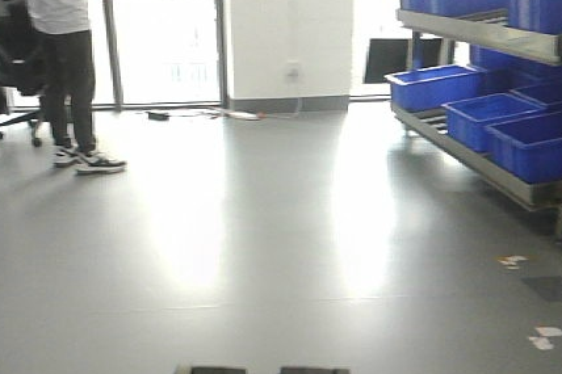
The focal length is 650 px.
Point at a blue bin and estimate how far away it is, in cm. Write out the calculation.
Pixel: (468, 116)
Edge pixels: (448, 131), (537, 114)
Size in pixels = √((537 − 448)² + (131 − 114)²) = 91 px
Physical size ≈ 43.2 cm
Depth = focal length × physical size ÷ size in pixels = 650 × 43.2 ÷ 91 = 308.6 cm
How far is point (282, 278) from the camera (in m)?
2.294
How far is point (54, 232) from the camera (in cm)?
271.5
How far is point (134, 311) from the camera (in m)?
2.085
